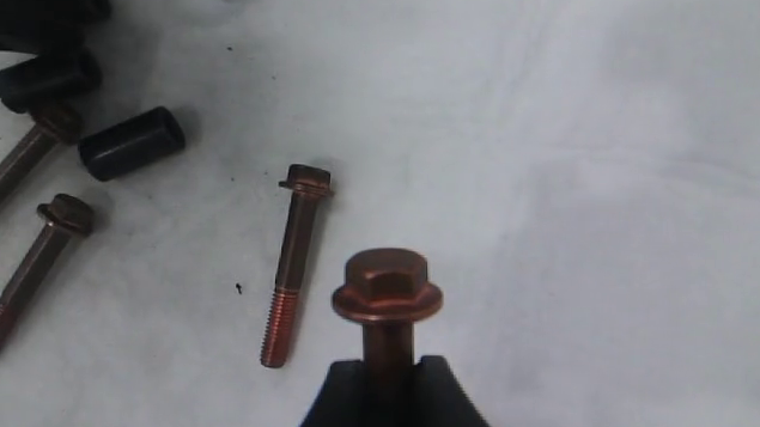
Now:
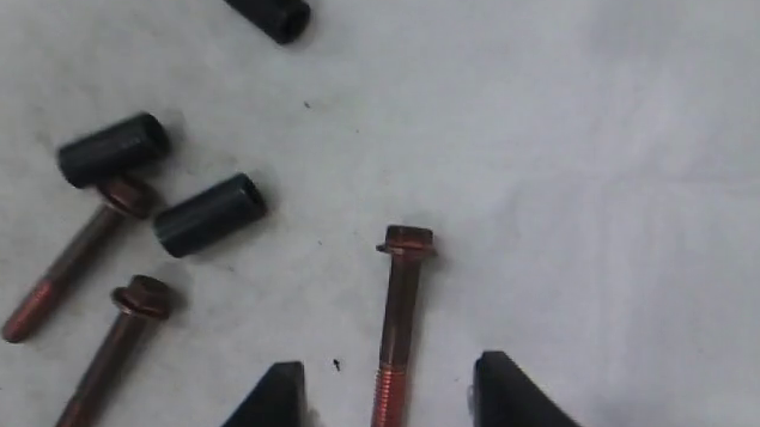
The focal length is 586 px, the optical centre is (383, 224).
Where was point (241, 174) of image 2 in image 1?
[161, 108]
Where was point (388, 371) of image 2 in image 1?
[281, 294]
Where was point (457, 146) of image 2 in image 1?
[362, 98]
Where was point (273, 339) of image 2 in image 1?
[183, 261]
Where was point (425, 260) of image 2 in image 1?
[323, 200]
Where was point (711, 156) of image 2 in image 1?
[583, 122]
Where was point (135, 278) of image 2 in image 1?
[59, 195]
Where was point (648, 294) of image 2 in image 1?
[516, 242]
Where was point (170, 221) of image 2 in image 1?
[95, 148]
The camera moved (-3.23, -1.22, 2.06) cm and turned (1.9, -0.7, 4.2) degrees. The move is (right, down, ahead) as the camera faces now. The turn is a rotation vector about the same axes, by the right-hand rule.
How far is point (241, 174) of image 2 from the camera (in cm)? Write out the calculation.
Same point in image 1: (161, 108)
Lens distortion: small
Without the rotation = (161, 108) rotated by (-1.9, 0.7, -4.2) degrees = (163, 145)
Disparity in x = 163 − 241 = -78 px
Pixels from centre = 163 − 383 = -220 px
Depth = (focal length × move right − pixels from centre × move ahead) ÷ disparity = (586 × (-3.23) − (-220) × 2.06) ÷ (-78) = (-1892.78 − (-453.2)) ÷ (-78) = -1439.58 ÷ (-78) = 18.5 cm
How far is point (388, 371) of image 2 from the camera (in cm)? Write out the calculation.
Same point in image 1: (281, 294)
Lens distortion: small
Without the rotation = (281, 294) rotated by (-1.9, 0.7, -4.2) degrees = (294, 321)
Disparity in x = 294 − 388 = -94 px
Pixels from centre = 294 − 383 = -89 px
Depth = (focal length × move right − pixels from centre × move ahead) ÷ disparity = (586 × (-3.23) − (-89) × 2.06) ÷ (-94) = (-1892.78 − (-183.34)) ÷ (-94) = -1709.44 ÷ (-94) = 18.2 cm
